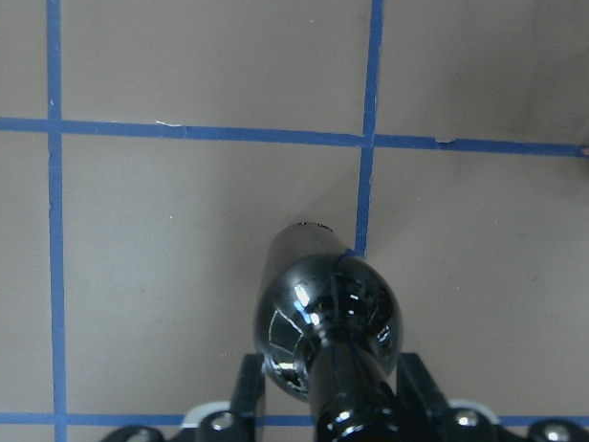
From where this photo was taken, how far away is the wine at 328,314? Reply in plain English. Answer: Somewhere near 19.1 cm.
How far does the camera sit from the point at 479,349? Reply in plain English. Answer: 38.1 cm or so.
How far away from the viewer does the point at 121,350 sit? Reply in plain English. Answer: Maybe 36.6 cm.
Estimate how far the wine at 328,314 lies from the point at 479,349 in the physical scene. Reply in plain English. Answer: Looks like 25.0 cm.
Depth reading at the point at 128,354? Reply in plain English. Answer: 36.7 cm.
